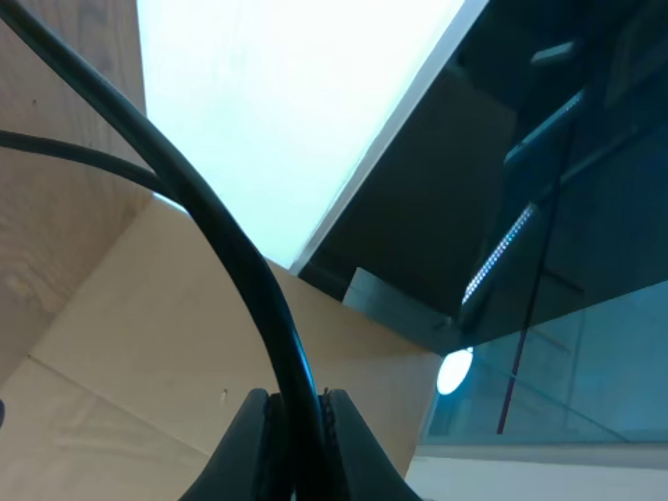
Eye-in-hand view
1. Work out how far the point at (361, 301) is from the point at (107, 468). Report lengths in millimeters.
~655 millimeters.
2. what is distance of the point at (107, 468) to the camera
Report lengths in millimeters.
~777 millimeters.
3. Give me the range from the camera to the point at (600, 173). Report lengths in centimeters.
~132.9 centimeters.
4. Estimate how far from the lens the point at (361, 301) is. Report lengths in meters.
~1.146 meters.
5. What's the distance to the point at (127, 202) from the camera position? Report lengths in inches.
~34.9 inches.
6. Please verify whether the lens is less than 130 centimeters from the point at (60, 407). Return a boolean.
True
